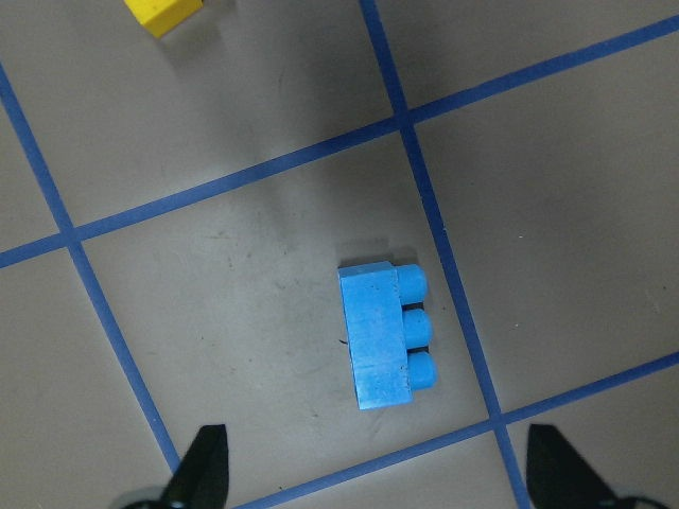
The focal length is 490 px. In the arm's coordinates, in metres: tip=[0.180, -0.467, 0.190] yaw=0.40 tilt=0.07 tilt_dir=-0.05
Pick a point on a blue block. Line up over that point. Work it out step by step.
Blue block: at (383, 331)
Where the gripper would land: (347, 310)
Offset right in the image ≈ 0.024 m
Offset up in the image ≈ -0.016 m
Image right, in the arm's axes = (cos(yaw), sin(yaw)) = (cos(0.40), sin(0.40)) = (0.921, 0.389)
Image up, in the arm's axes = (-sin(yaw), cos(yaw)) = (-0.389, 0.921)
Move = offset right · image right + offset up · image up = 0.024 · (0.921, 0.389) + (-0.016) · (-0.389, 0.921) = (0.028, -0.005) m
Target = tip + move = (0.180, -0.467) + (0.028, -0.005) = (0.208, -0.472) m
Distance to move = √(0.028² + (-0.005)²) = 0.028 m
Lined up before moving (within 0.02 m)? 0.028 ≥ 0.02, so no
